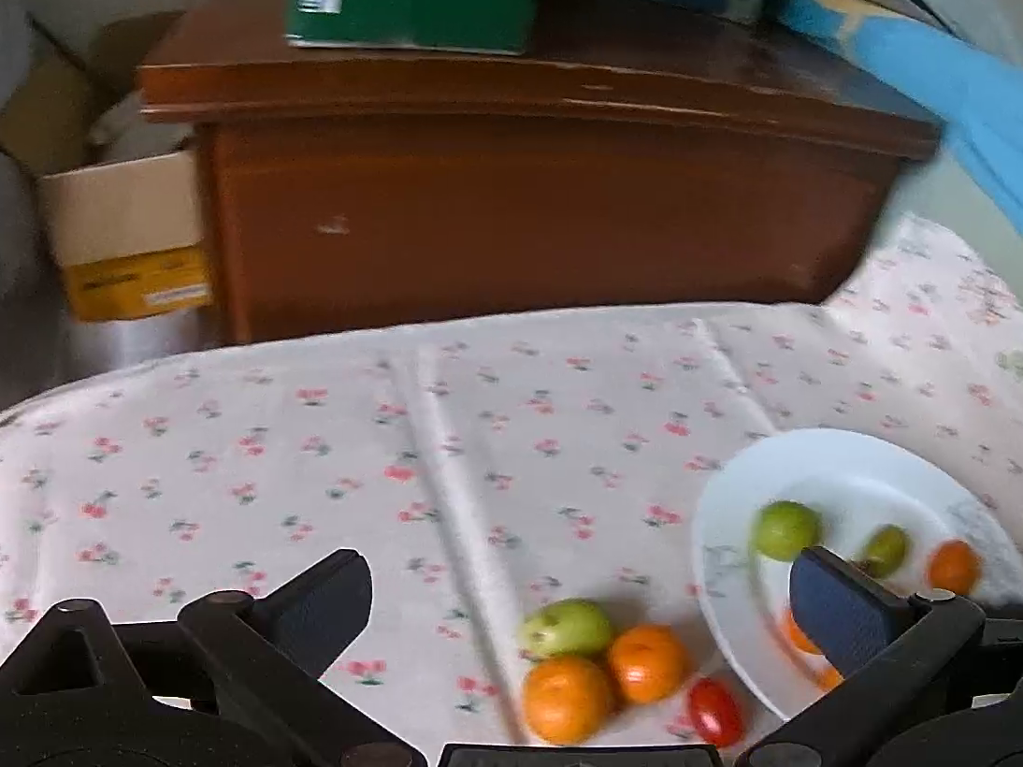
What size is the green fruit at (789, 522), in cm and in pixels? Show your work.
Actual size ≈ 2.8 cm
Edge pixels: (779, 560), (796, 502)
Size in pixels = sqrt((796 - 779)^2 + (560 - 502)^2) = 60 px
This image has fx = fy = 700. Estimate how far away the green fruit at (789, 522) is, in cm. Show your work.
Distance from the camera = focal length * actual size / size in pixels = 700 * 2.8 / 60 = 32.7 cm
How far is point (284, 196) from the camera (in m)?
0.324
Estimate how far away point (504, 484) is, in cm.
33.4
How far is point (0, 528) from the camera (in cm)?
24.1
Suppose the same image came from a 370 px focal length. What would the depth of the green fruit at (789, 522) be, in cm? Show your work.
Distance from the camera = focal length * actual size / size in pixels = 370 * 2.8 / 60 = 17.3 cm
